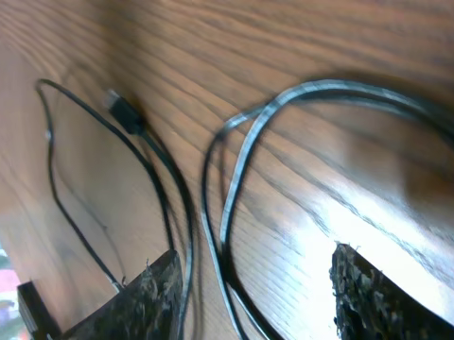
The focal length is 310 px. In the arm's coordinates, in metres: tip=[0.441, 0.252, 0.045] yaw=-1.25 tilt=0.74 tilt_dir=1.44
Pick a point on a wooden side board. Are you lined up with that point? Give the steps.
Wooden side board: pixel (357, 180)
Spot straight below the gripper: (325, 236)
Gap right in the picture ≈ 0.013 m
Gap up in the picture ≈ 0.026 m
Picture right, in the arm's axes = (cos(yaw), sin(yaw)) = (cos(-1.25), sin(-1.25)) = (0.315, -0.949)
Picture up, in the arm's axes = (-sin(yaw), cos(yaw)) = (0.949, 0.315)
Move = gap right × picture right + gap up × picture up = 0.013 × (0.315, -0.949) + 0.026 × (0.949, 0.315) = (0.029, -0.004) m
Goal = tip + move = (0.441, 0.252) + (0.029, -0.004) = (0.470, 0.248) m
Length of the move = √(0.029² + (-0.004)²) = 0.029 m
Lined up (within 0.02 m)? 0.029 ≥ 0.02, so no
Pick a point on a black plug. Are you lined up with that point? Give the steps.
Black plug: pixel (125, 113)
Spot straight below the gripper: (325, 236)
Gap right in the picture ≈ -0.148 m
Gap up in the picture ≈ 0.058 m
Picture right, in the arm's axes = (cos(yaw), sin(yaw)) = (cos(-1.25), sin(-1.25)) = (0.315, -0.949)
Picture up, in the arm's axes = (-sin(yaw), cos(yaw)) = (0.949, 0.315)
Move = gap right × picture right + gap up × picture up = -0.148 × (0.315, -0.949) + 0.058 × (0.949, 0.315) = (0.008, 0.159) m
Goal = tip + move = (0.441, 0.252) + (0.008, 0.159) = (0.449, 0.411) m
Length of the move = √(0.008² + 0.159²) = 0.159 m
Lined up (within 0.02 m)? 0.159 ≥ 0.02, so no
